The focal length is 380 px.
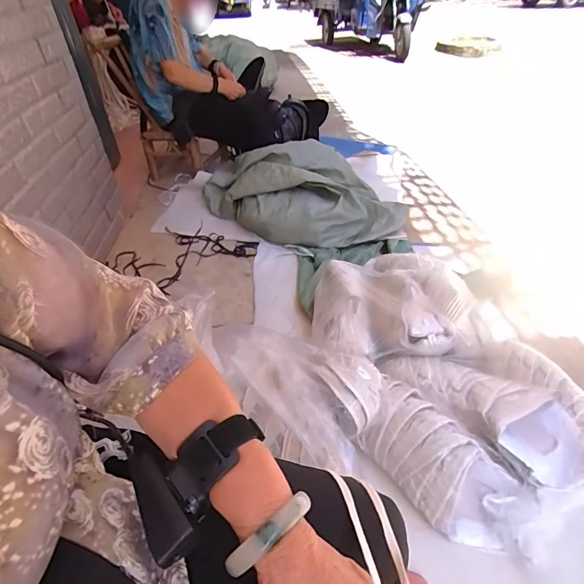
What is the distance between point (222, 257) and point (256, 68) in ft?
3.55

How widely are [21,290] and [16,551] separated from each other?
0.13m

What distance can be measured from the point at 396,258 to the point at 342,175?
613 mm

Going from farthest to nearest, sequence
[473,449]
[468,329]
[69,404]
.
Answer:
1. [468,329]
2. [473,449]
3. [69,404]

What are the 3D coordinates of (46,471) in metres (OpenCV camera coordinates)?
(-0.139, 0.102, 0.214)

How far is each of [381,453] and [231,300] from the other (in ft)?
2.33

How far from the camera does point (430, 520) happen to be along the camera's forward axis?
715 mm

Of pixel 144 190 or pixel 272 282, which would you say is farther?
pixel 144 190

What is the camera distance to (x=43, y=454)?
21.5 centimetres

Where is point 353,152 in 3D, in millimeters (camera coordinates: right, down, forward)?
(335, -756, 2041)

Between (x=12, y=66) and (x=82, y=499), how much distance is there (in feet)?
3.67

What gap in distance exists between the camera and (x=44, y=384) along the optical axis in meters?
0.24

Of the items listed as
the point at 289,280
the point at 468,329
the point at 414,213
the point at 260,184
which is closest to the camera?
the point at 468,329

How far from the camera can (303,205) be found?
142.5cm

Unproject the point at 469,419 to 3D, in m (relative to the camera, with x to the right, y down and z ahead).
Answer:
(0.351, 0.253, 0.747)

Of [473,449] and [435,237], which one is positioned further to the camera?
[435,237]

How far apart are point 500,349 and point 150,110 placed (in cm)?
168.1

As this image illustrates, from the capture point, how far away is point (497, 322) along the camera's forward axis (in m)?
1.20

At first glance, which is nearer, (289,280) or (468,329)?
(468,329)

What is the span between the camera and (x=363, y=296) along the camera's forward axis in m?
0.96

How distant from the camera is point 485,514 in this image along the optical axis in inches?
28.33

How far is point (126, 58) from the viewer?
1751 mm

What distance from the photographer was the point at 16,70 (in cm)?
96.2
